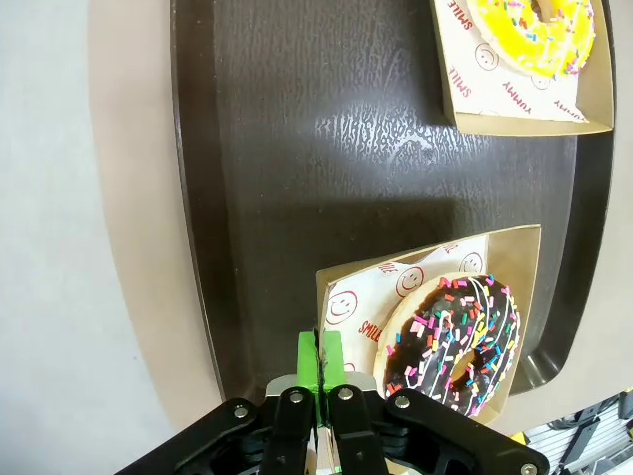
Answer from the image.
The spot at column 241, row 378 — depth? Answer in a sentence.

The spot at column 241, row 378 sits 25.4 cm from the camera.

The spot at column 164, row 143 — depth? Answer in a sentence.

The spot at column 164, row 143 sits 20.7 cm from the camera.

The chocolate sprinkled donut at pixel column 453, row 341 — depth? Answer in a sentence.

The chocolate sprinkled donut at pixel column 453, row 341 sits 15.4 cm from the camera.

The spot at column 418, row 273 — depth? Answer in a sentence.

The spot at column 418, row 273 sits 16.2 cm from the camera.

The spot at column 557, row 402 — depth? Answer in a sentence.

The spot at column 557, row 402 sits 30.6 cm from the camera.

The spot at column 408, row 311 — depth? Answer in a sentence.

The spot at column 408, row 311 sits 15.3 cm from the camera.

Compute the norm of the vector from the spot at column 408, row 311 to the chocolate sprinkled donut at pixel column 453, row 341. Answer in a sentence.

The real-world distance between the spot at column 408, row 311 and the chocolate sprinkled donut at pixel column 453, row 341 is approximately 2.7 cm.

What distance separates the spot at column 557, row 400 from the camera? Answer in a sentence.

From where the picture was taken, the spot at column 557, row 400 is about 30.5 cm away.

